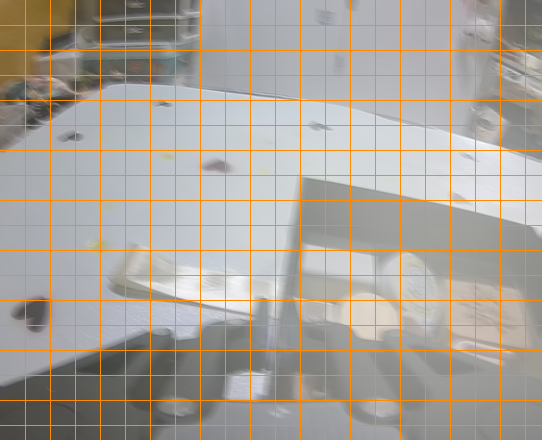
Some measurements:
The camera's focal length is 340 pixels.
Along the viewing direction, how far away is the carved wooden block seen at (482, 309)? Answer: 207 millimeters
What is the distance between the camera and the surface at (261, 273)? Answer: 248 millimeters
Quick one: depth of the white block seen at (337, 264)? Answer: 221 millimeters
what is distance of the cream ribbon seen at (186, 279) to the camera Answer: 232 millimeters
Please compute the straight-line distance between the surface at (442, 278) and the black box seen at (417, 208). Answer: 57 millimeters
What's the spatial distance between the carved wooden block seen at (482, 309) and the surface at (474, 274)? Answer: 38 millimeters
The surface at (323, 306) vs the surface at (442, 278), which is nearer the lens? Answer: the surface at (323, 306)
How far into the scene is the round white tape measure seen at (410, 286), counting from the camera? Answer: 210 millimeters
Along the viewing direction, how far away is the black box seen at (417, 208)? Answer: 227 millimeters
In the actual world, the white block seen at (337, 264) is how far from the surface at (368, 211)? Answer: 45 millimeters
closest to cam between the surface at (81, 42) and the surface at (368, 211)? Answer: the surface at (368, 211)
